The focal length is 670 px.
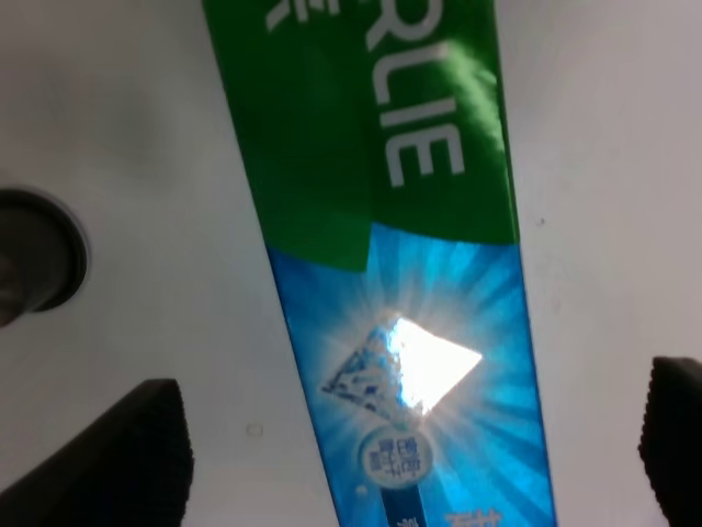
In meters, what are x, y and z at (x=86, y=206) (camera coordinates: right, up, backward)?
(-0.074, 0.016, -0.187)

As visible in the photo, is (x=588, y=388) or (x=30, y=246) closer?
(x=30, y=246)

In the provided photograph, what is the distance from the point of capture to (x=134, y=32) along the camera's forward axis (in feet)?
0.57

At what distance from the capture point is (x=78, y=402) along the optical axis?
20.5cm

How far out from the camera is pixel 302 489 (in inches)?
8.75

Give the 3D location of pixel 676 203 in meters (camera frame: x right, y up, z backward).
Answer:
(0.097, 0.018, -0.203)

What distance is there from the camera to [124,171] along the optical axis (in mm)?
185

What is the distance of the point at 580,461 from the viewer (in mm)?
229

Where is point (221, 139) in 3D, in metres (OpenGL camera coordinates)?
(-0.037, 0.034, -0.185)

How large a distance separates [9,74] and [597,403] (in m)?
0.20

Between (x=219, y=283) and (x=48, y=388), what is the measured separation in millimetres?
61

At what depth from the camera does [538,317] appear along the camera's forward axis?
0.690 feet

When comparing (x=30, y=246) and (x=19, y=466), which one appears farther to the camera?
(x=19, y=466)

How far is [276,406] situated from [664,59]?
6.02 inches

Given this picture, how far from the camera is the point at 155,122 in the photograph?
0.18 metres

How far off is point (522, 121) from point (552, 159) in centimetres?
1.5

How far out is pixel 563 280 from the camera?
0.680 feet

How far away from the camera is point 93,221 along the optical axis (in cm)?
18.8

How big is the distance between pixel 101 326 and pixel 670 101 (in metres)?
0.18

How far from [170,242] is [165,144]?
2.8 centimetres
